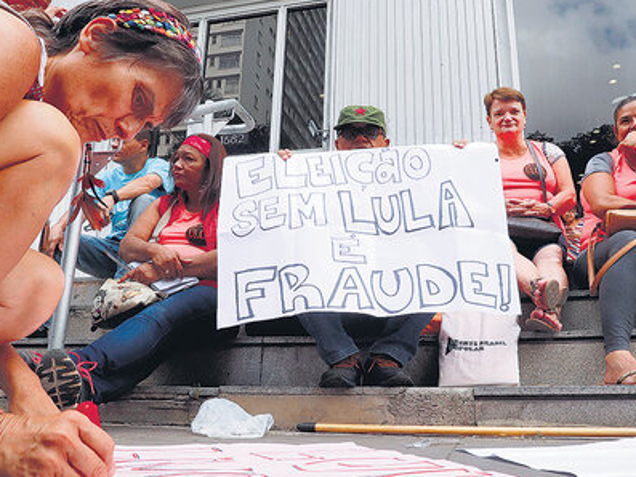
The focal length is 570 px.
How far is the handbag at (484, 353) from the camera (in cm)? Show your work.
Endpoints: (438, 348), (518, 348)
Physical size ≈ 31.3 cm
Size in the image = 518 − 438 = 80 px
Distance = focal length × physical size ÷ size in the image = 570 × 31.3 ÷ 80 = 223.0 cm
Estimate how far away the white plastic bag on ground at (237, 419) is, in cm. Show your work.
Endpoints: (197, 412), (270, 429)
Physical size ≈ 26.7 cm
Size in the image = √((270 − 197)² + (429 − 412)²) = 75 px
Distance = focal length × physical size ÷ size in the image = 570 × 26.7 ÷ 75 = 202.9 cm
